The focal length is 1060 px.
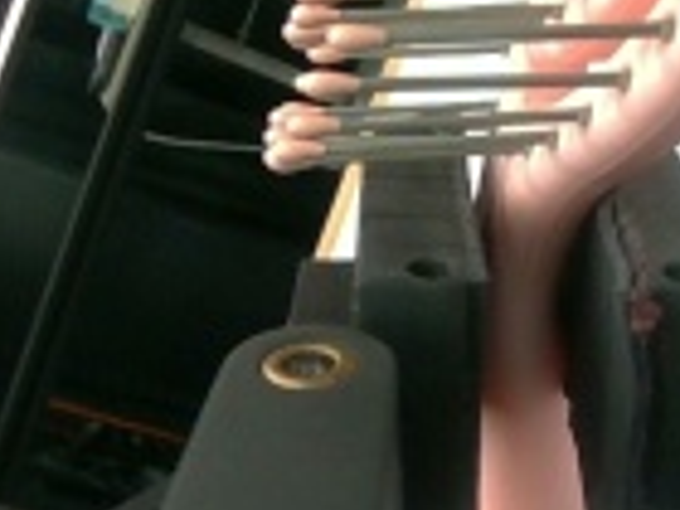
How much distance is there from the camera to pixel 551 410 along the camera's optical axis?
0.107 metres

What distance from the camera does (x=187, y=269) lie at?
1.740 metres

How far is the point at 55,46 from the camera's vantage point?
167.6 cm

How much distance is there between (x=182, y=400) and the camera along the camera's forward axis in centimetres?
196.5

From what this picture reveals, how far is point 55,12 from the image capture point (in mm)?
1657

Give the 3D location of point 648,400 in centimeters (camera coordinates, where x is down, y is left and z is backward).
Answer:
(1.2, -2.5, -8.3)

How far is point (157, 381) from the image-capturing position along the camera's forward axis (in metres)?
1.930

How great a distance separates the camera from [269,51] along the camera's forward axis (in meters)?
1.731

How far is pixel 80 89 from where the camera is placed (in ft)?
5.605

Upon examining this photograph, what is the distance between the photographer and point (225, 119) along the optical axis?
5.645 feet
